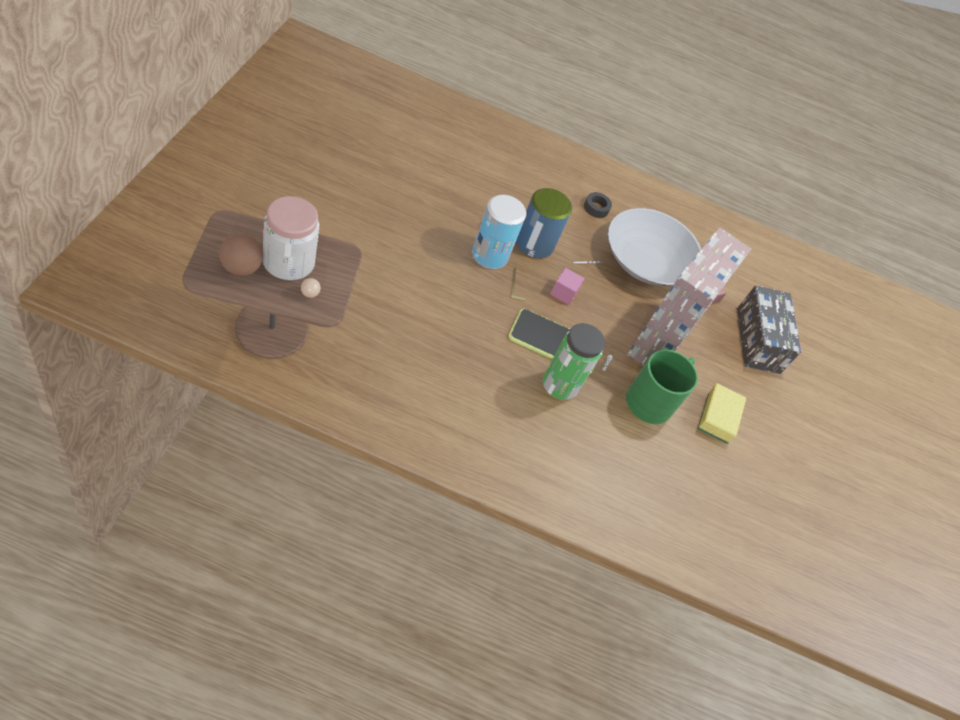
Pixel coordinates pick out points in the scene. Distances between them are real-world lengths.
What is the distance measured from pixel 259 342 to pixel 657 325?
627mm

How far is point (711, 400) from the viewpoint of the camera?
4.571 feet

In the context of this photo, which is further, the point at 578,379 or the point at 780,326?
the point at 780,326

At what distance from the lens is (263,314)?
4.285 feet

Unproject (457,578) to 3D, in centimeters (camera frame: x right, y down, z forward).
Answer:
(-5.7, 55.7, 215.1)

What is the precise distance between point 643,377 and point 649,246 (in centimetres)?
37.3

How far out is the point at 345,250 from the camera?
122.5 centimetres

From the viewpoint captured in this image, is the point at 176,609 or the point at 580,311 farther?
the point at 176,609

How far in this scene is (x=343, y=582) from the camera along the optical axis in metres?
2.076

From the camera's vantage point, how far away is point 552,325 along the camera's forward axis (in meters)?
1.432

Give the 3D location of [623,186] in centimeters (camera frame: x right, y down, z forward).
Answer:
(28.8, -34.8, 169.2)

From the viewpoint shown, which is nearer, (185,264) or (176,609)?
(185,264)

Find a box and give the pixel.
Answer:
(690,295)

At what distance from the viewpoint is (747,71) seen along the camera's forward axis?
382.3 centimetres

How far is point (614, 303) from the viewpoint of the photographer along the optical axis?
150.6 centimetres

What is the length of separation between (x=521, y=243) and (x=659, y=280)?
269mm

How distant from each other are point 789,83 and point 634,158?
3.616 ft

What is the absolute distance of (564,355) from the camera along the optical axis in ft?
4.194
